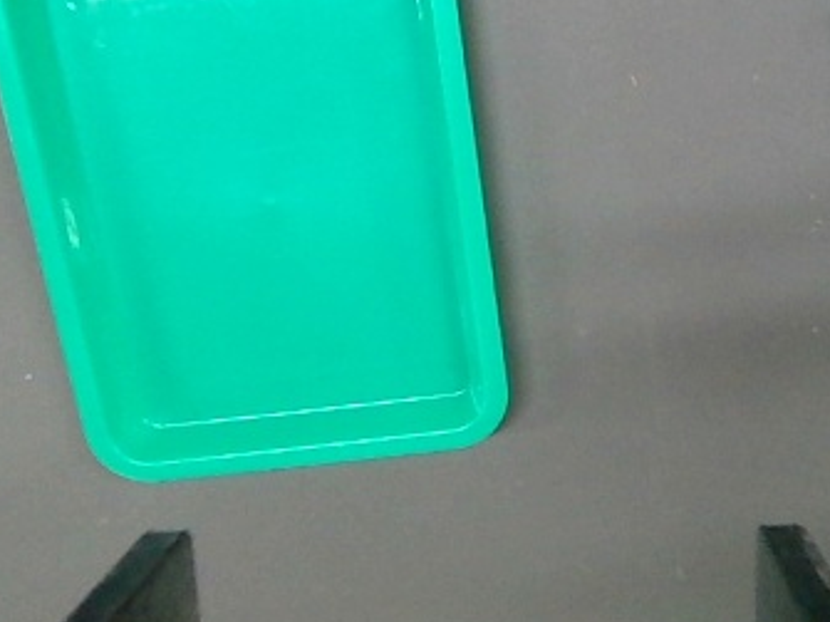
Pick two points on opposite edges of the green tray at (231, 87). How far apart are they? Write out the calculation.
Physical size ~ 26.2 cm
Edge pixels: (31, 219), (473, 160)
Size in the image = sqrt((473 - 31)**2 + (219 - 160)**2) = 446 px
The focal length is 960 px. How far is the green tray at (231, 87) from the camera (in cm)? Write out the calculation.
Depth = focal length * physical size / size in the image = 960 * 26.2 / 446 = 56.4 cm
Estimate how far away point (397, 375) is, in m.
0.612
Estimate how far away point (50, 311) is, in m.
0.602
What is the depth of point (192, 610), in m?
0.153
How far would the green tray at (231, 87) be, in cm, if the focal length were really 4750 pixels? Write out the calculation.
Depth = focal length * physical size / size in the image = 4750 * 26.2 / 446 = 279.0 cm
